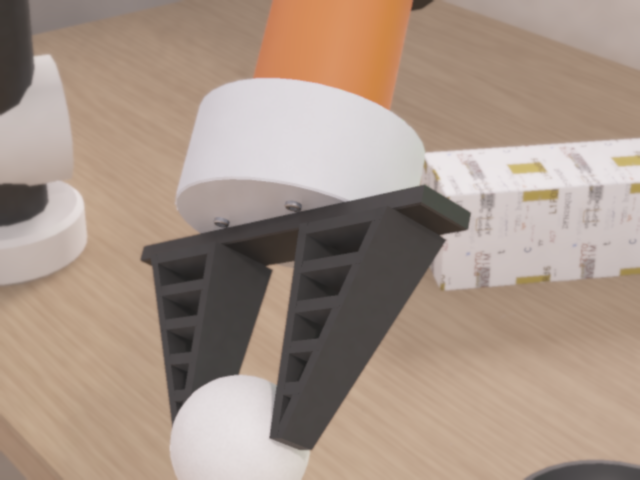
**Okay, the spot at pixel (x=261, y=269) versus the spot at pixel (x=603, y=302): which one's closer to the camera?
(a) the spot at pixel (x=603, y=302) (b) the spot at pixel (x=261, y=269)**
(b)

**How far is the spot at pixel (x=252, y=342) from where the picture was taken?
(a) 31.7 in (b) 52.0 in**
(a)

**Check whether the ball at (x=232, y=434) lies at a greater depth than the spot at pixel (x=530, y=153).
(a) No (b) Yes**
(a)

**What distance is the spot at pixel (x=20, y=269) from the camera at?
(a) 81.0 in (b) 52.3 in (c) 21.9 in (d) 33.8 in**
(d)

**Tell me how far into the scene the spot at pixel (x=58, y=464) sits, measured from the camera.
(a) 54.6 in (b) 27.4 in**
(b)

